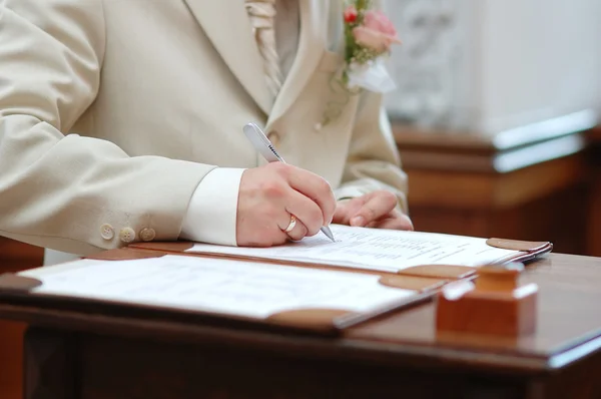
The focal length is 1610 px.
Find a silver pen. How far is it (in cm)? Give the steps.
Position in the image: (270, 154)
Opposite edges: (246, 123), (334, 240)
Apparent size = √((334 - 246)² + (240 - 123)²) = 146 px
Actual size ≈ 14.1 cm
Depth = focal length · actual size / apparent size = 1610 · 14.1 / 146 = 155.5 cm
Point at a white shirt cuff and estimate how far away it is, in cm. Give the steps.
Position in the image: (214, 209)
Opposite edges: (202, 242), (228, 167)
Apparent size = √((228 - 202)² + (242 - 167)²) = 79 px
Actual size ≈ 7.5 cm
Depth = focal length · actual size / apparent size = 1610 · 7.5 / 79 = 152.8 cm
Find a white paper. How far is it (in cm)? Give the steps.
Position in the image: (215, 286)
Opposite edges: (20, 274), (414, 292)
Apparent size = √((414 - 20)² + (292 - 274)²) = 394 px
Actual size ≈ 32.1 cm
Depth = focal length · actual size / apparent size = 1610 · 32.1 / 394 = 131.2 cm
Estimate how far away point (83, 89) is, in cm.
169.0
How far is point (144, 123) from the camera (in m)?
1.737
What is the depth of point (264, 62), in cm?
182.2
